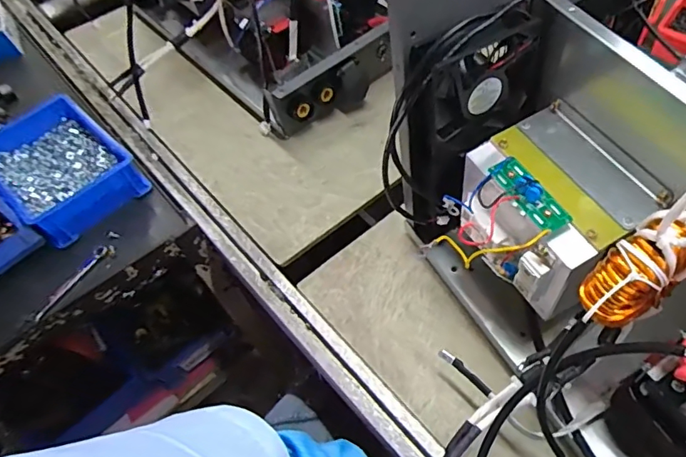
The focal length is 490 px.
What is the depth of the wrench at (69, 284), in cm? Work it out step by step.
Edge pixels: (32, 318), (113, 246)
Physical size across the view ≈ 14.0 cm
Size in pixels = √((113 − 32)² + (318 − 246)²) = 108 px
Distance from the camera = focal length × physical size / size in pixels = 490 × 14.0 / 108 = 63.5 cm
